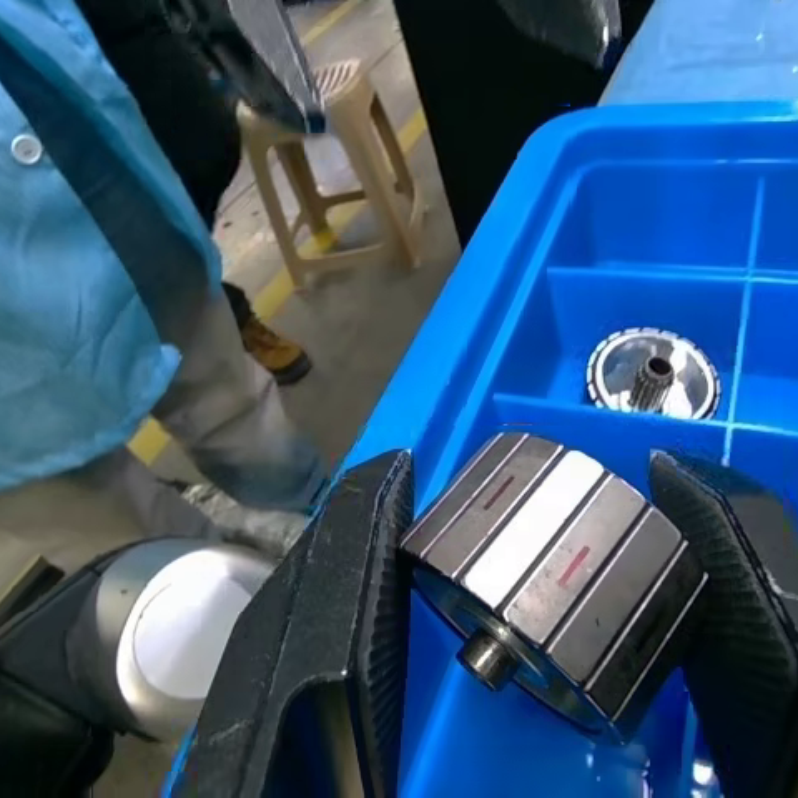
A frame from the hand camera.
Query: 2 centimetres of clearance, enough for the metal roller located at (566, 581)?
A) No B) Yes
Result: A) No
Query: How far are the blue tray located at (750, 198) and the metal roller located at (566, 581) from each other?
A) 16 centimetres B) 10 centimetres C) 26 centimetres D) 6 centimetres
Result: A) 16 centimetres
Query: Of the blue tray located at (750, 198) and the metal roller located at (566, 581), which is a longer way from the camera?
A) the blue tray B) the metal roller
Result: A) the blue tray
